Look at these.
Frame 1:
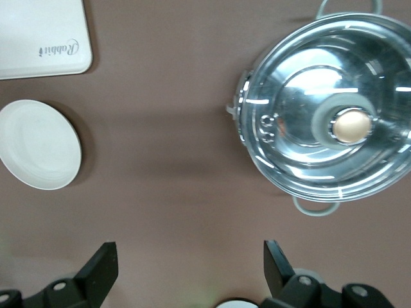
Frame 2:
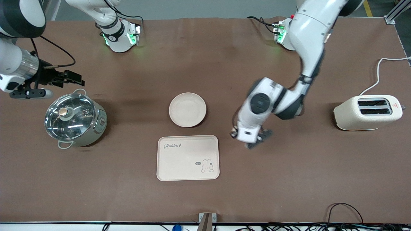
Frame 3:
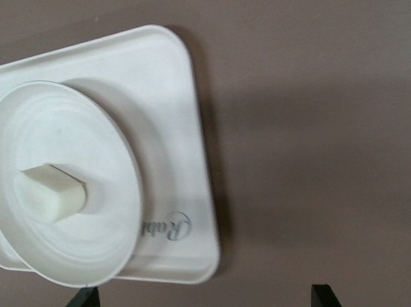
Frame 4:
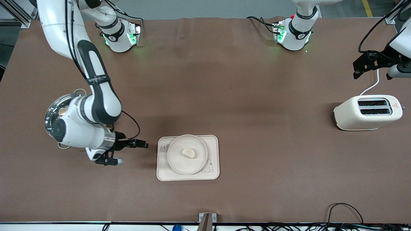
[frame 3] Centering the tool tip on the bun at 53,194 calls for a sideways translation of 6 in to the left.
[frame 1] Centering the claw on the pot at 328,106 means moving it 6 in to the right and 4 in up.
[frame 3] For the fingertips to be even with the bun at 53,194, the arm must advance 6 in.
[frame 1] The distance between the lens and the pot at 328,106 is 11 in.
